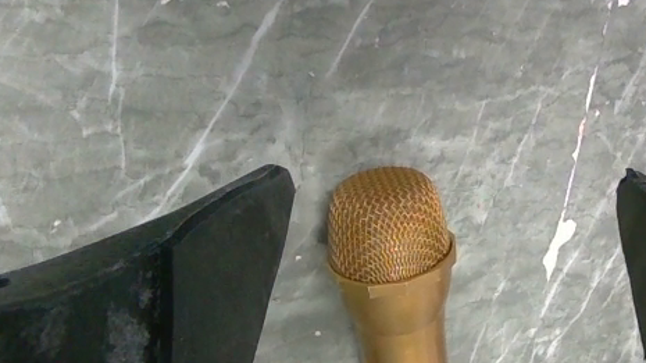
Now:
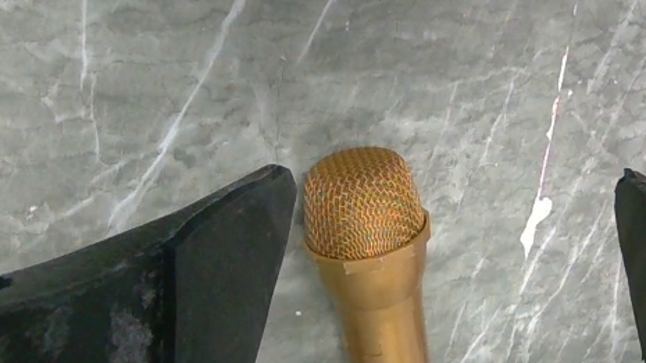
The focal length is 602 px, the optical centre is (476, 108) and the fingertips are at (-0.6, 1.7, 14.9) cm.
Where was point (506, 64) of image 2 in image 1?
[534, 83]
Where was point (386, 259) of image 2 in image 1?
[412, 284]
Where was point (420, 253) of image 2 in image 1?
[445, 278]
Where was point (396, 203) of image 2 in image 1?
[423, 227]
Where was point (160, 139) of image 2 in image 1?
[186, 155]
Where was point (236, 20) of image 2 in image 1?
[266, 35]
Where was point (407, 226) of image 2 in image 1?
[434, 249]
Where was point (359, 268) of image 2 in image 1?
[384, 292]
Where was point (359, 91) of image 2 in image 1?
[386, 108]
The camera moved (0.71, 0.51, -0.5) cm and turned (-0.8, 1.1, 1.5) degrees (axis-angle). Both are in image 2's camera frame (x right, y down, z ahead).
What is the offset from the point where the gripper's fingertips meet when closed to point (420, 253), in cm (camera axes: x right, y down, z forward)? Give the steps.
Same point in image 1: (445, 278)
Lens distortion: small
With the camera's turn undone = (445, 278) rotated by (0.8, -1.1, -1.5) degrees = (438, 270)
Shift in x = 438 - 420 = 18 px
Pixels from centre = 438 - 476 = -38 px
Depth = (focal length * move right - pixels from centre * move ahead) / shift = (602 * 0.71 - (-38) * (-0.5)) / 18 = (427.42 - 19) / 18 = 408.42 / 18 = 22.7 cm
Right of the camera = (x - centre x) * depth / focal length = (420 - 476) * 22.7 / 602 = -2.1 cm
Down from the camera = (y - centre y) * depth / focal length = (253 - 108) * 22.7 / 602 = 5.5 cm
From the fingertips = (right, down, depth) - fingertips = (-2.1, 5.5, 22.7) - (-0.6, 1.7, 14.9) = (-1.5, 3.8, 7.8) cm
Between the fingers? no
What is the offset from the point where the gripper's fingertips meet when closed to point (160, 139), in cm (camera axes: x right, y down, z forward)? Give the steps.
Same point in image 1: (186, 155)
Lens distortion: small
With the camera's turn undone = (186, 155) rotated by (0.8, -1.1, -1.5) degrees = (173, 155)
Shift in y = 155 - 139 = 16 px
Pixels from centre = 155 - 108 = 47 px
Depth = (focal length * move down - pixels from centre * move ahead) / shift = (602 * 0.51 - 47 * (-0.5)) / 16 = (307.02 - (-23.5)) / 16 = 330.52 / 16 = 20.7 cm
Right of the camera = (x - centre x) * depth / focal length = (160 - 476) * 20.7 / 602 = -10.9 cm
Down from the camera = (y - centre y) * depth / focal length = (139 - 108) * 20.7 / 602 = 1.1 cm
From the fingertips = (right, down, depth) - fingertips = (-10.9, 1.1, 20.7) - (-0.6, 1.7, 14.9) = (-10.3, -0.6, 5.8) cm
Between the fingers? no
